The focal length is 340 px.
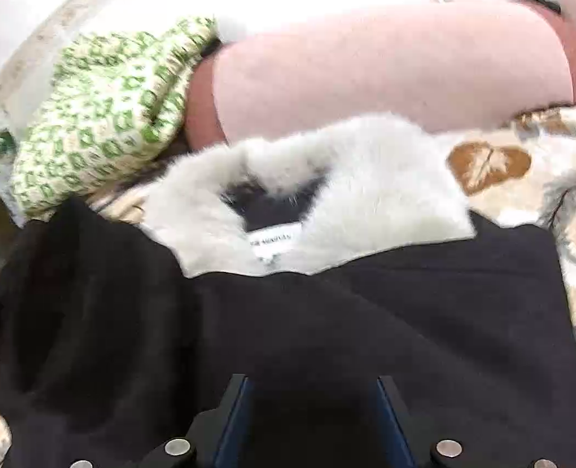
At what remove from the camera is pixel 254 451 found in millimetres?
110

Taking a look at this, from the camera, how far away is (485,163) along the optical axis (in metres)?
0.359

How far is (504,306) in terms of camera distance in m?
0.154

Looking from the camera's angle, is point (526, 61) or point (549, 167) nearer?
point (549, 167)

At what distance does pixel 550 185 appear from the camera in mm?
293

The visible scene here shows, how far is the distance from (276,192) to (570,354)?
11.72 inches

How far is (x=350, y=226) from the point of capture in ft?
0.793

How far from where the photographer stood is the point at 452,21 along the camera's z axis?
0.438 metres

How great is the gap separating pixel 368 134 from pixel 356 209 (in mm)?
84

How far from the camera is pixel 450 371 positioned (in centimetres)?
12.9

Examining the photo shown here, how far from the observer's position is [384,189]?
25.3 centimetres

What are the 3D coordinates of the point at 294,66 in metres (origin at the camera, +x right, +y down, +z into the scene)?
(0.007, -0.278, 0.507)

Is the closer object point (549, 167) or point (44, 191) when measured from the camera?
point (549, 167)

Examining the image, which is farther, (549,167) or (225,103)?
(225,103)

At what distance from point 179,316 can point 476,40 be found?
57.5cm

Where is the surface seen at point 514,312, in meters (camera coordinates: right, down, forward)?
(0.124, 0.038, 0.151)

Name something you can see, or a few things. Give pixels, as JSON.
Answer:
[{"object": "coat", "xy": [370, 312]}]

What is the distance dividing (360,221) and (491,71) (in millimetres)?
417
